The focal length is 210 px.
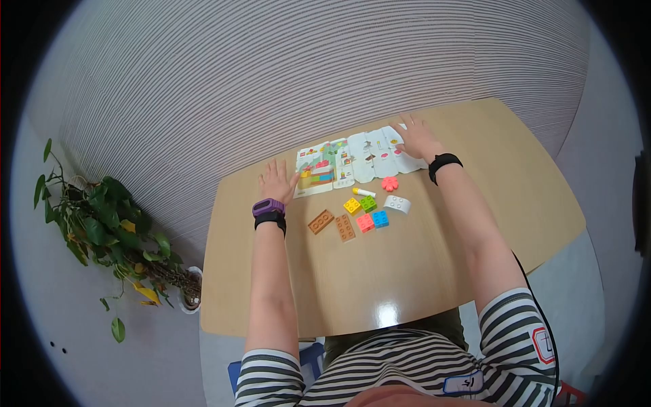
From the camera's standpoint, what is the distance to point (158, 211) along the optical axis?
33.59 inches

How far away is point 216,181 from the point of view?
797 mm

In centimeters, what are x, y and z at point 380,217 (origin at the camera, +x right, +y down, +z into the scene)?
(11.3, 2.9, 45.2)

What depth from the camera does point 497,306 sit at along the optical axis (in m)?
0.150

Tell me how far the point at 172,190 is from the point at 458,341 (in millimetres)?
1196

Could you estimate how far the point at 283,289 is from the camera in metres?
0.299

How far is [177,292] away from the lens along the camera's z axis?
1.069 m

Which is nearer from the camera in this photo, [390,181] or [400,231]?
[400,231]

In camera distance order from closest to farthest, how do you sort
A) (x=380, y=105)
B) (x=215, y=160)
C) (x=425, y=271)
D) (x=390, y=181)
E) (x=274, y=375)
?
1. (x=274, y=375)
2. (x=425, y=271)
3. (x=390, y=181)
4. (x=380, y=105)
5. (x=215, y=160)

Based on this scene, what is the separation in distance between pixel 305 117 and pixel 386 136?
0.261m

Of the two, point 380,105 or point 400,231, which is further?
point 380,105

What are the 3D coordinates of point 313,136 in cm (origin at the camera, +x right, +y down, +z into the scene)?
(-5.4, -22.8, 67.6)

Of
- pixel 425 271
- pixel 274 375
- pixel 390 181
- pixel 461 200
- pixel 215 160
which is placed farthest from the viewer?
pixel 215 160

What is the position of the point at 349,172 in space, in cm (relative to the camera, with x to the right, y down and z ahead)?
(5.6, -8.9, 57.2)

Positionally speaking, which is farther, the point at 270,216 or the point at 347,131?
the point at 347,131

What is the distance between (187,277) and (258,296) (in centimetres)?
126.2

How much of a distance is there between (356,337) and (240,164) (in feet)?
2.307

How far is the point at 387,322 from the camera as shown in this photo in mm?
352

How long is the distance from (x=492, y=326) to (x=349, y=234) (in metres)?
0.355

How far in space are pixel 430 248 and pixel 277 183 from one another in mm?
368

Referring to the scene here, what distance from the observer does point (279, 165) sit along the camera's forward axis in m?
0.513

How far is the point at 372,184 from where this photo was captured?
0.524m

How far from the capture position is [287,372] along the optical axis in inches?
7.46
